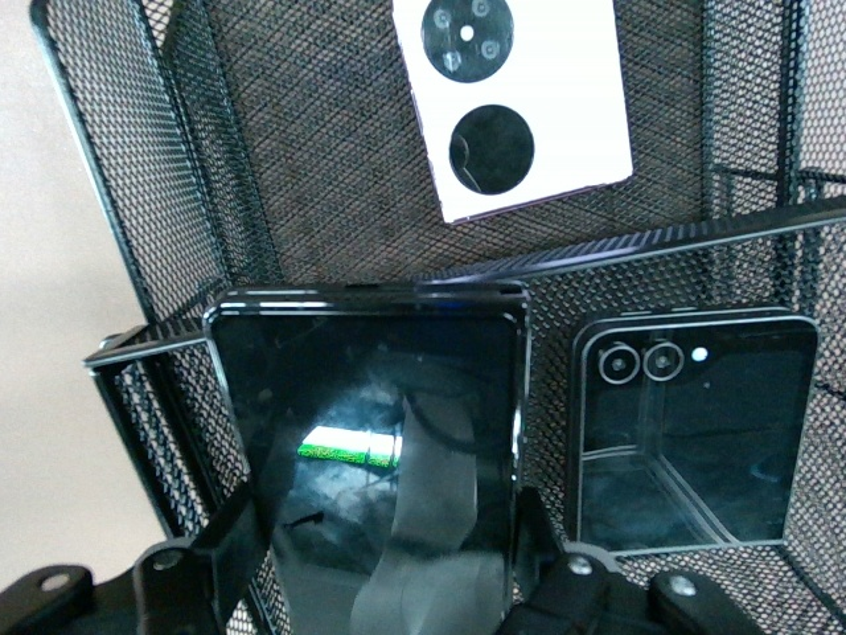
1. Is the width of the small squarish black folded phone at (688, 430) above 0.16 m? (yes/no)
No
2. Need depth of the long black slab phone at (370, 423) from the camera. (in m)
0.111 m.
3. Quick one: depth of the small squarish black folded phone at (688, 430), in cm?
That's 16.2 cm.
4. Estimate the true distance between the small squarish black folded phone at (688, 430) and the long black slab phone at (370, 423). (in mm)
Looks like 109 mm.
